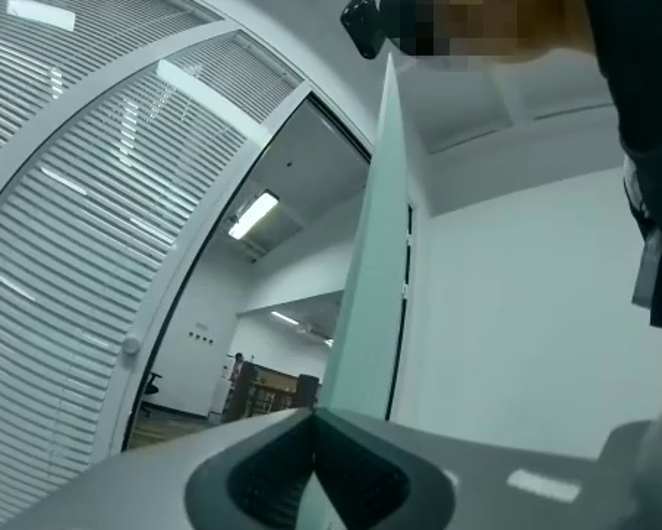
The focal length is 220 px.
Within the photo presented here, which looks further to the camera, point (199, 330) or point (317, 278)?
point (199, 330)

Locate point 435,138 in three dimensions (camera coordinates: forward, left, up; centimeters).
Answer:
(180.7, -92.5, 114.6)

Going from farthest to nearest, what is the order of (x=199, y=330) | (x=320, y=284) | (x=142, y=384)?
(x=199, y=330), (x=320, y=284), (x=142, y=384)

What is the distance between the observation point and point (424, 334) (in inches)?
37.51

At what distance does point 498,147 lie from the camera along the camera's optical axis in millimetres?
1307

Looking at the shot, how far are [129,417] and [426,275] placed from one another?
1.24 m

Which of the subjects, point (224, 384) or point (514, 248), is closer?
point (514, 248)

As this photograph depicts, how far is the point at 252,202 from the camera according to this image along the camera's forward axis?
2.14 meters

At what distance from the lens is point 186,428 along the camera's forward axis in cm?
197.6

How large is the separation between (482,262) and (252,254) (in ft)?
10.91

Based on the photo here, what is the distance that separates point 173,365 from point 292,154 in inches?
123.70

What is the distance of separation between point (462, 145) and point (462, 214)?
0.80m

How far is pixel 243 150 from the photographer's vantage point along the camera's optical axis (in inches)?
22.19

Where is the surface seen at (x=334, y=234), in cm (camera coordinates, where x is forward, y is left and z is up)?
(224.6, -3.8, 30.4)

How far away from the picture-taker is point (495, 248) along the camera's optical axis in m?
0.97

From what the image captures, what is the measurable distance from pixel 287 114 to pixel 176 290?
69.1cm

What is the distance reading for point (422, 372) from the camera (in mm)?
881

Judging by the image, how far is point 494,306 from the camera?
844 mm

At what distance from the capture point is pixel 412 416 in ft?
2.48

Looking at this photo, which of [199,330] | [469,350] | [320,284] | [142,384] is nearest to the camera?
[142,384]

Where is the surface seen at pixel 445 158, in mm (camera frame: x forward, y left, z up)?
(1629, -907, 863)

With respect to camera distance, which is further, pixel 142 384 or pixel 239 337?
pixel 239 337

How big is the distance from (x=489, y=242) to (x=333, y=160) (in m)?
1.82
